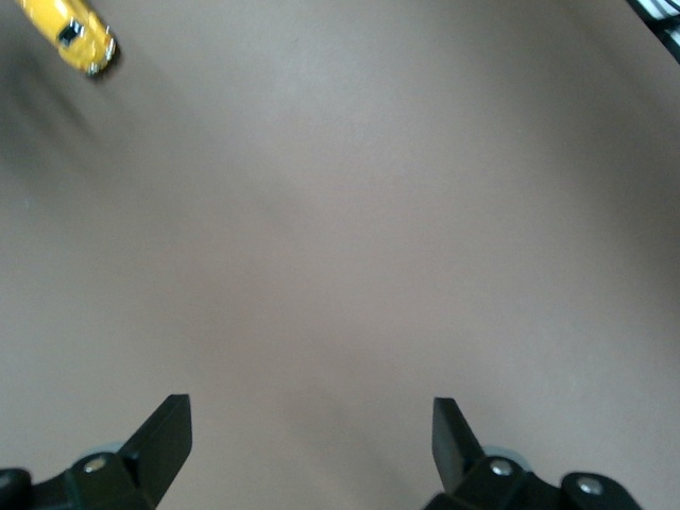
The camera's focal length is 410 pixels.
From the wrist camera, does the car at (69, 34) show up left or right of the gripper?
left
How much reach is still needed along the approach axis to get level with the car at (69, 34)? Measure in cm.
21.9
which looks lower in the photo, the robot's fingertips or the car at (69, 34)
the robot's fingertips
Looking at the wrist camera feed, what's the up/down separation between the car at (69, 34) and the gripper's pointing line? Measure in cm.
up by 22.9
